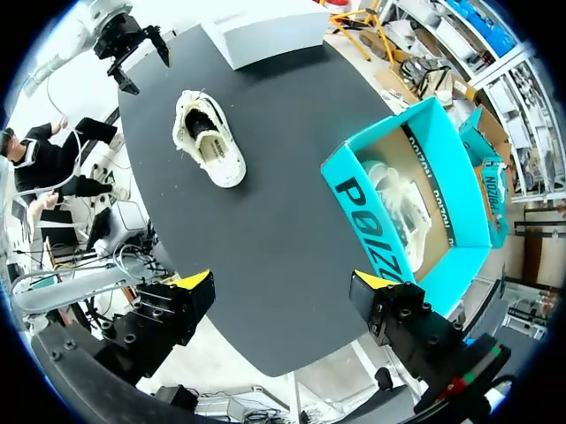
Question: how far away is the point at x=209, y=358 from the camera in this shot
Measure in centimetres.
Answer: It's about 104.3 centimetres away.

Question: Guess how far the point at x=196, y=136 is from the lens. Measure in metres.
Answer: I'd say 0.306 metres.

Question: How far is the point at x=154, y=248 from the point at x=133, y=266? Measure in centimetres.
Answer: The distance is about 19.5 centimetres.

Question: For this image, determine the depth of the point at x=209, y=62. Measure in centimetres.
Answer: It's roughly 38.6 centimetres from the lens.

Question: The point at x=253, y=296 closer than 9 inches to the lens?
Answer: no

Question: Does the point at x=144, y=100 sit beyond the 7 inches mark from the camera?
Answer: yes

